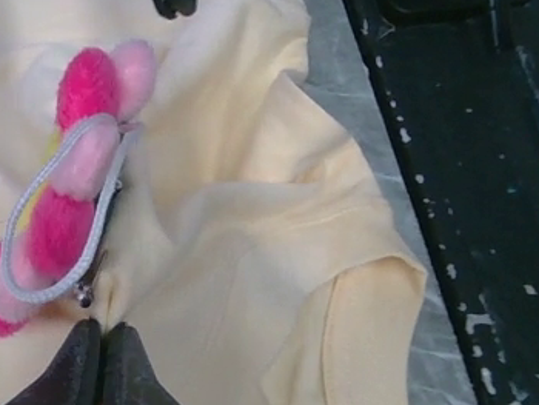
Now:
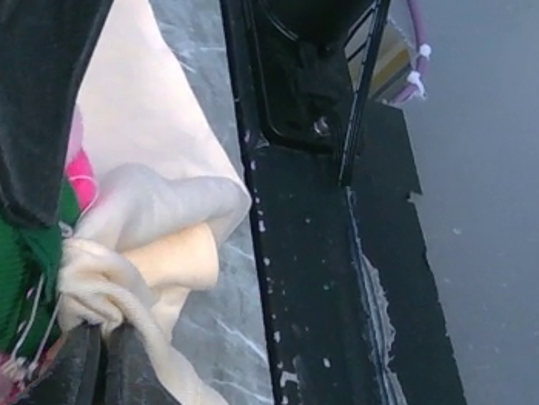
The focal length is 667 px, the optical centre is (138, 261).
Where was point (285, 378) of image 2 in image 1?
[473, 322]
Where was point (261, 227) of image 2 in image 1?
[404, 136]
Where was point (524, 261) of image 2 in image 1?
out of view
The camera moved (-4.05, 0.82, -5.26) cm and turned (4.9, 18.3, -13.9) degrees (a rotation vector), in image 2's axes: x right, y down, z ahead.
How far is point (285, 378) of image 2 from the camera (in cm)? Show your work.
In image 1: (473, 322)
Lens distortion: small
With the camera's turn undone = (473, 322) rotated by (-4.9, -18.3, 13.9) degrees = (213, 420)
Parallax in x = 213 - 285 = -72 px
Pixels from centre = 213 - 138 = 75 px
Depth = (focal length * move right - pixels from centre * move ahead) / parallax = (667 * (-4.05) - 75 * (-5.26)) / (-72) = (-2701.35 - (-394.5)) / (-72) = -2306.85 / (-72) = 32.0 cm
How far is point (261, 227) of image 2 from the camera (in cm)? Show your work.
In image 1: (404, 136)
Lens distortion: small
With the camera's turn undone = (404, 136) rotated by (-4.9, -18.3, 13.9) degrees = (192, 238)
Parallax in x = 192 - 261 = -69 px
Pixels from centre = 192 - 138 = 54 px
Depth = (focal length * move right - pixels from centre * move ahead) / parallax = (667 * (-4.05) - 54 * (-5.26)) / (-69) = (-2701.35 - (-284.04)) / (-69) = -2417.31 / (-69) = 35.0 cm
